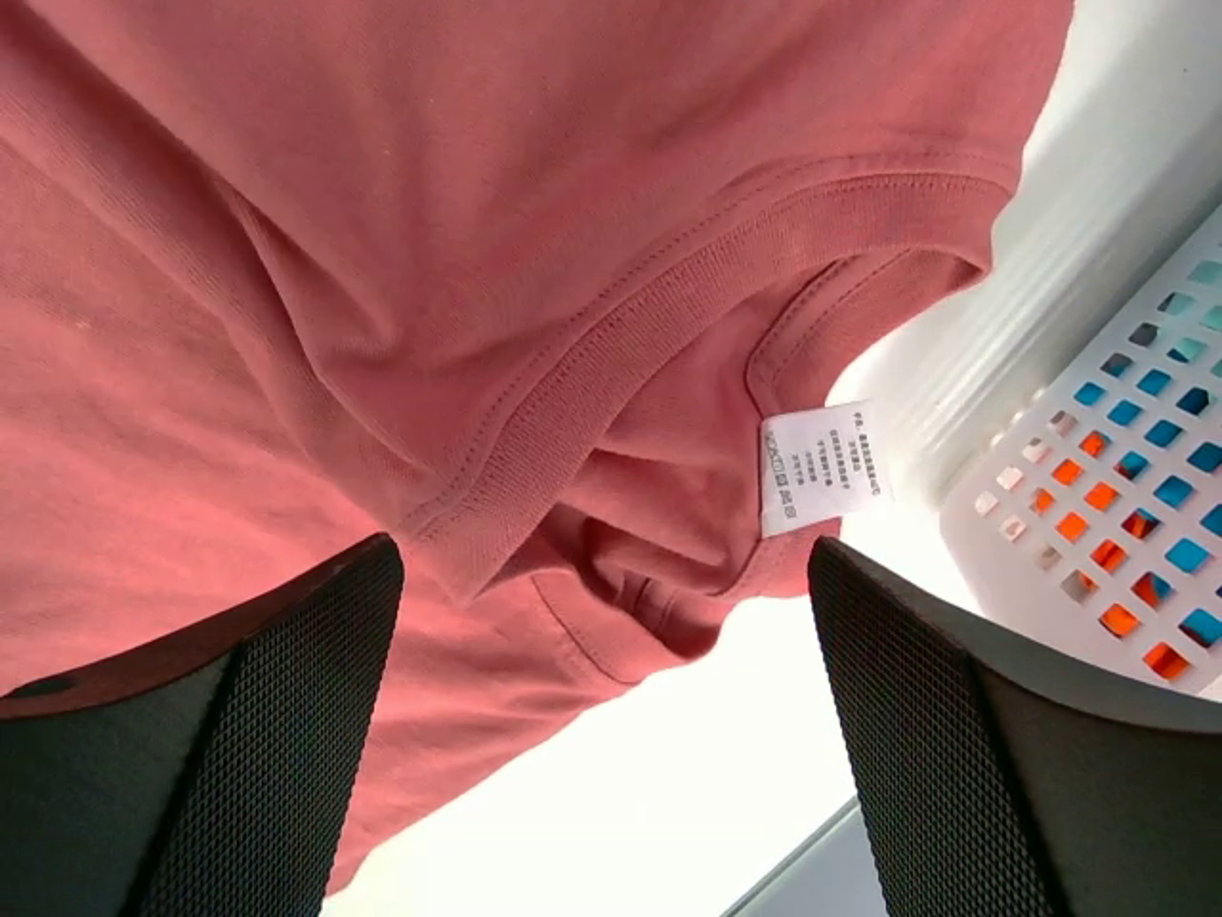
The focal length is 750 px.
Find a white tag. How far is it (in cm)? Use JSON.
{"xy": [821, 457], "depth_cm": 16.8}
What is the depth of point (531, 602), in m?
0.203
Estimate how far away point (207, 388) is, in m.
0.154
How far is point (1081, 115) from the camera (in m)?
0.186
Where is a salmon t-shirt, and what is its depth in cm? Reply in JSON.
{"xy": [468, 277], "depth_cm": 15.0}
